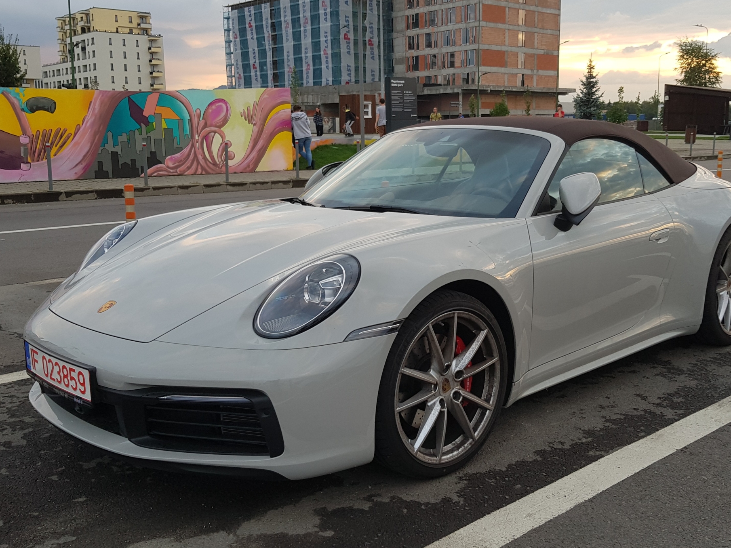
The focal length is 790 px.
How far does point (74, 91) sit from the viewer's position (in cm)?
1890

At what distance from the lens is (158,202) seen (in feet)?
49.4

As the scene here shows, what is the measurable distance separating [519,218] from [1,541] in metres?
2.26

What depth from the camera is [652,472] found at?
3.03 m

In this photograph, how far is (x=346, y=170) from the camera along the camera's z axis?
4.28 meters

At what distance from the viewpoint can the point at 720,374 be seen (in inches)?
165

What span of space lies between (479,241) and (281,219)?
0.93 m

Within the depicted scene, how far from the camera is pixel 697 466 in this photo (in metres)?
3.09

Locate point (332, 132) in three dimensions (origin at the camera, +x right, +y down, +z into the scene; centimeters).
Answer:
(-313, -1349, 7539)

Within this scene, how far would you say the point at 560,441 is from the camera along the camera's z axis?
11.0 feet

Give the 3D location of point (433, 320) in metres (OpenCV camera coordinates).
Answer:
(0.25, 0.17, 2.85)

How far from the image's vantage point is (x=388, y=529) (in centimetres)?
263

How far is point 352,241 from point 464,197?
74 cm

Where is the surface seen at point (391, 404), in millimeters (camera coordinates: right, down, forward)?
(91, 452, 2737)

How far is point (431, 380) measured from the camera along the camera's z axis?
290 cm

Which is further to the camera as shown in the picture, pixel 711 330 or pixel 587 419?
pixel 711 330

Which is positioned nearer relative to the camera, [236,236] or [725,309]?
[236,236]

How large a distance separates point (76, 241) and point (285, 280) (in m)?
7.25

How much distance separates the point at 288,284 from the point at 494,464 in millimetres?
1120

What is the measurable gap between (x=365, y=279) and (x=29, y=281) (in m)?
5.10

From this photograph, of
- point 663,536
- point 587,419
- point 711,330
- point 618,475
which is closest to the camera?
point 663,536

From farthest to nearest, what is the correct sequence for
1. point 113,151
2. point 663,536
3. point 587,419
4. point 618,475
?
point 113,151, point 587,419, point 618,475, point 663,536
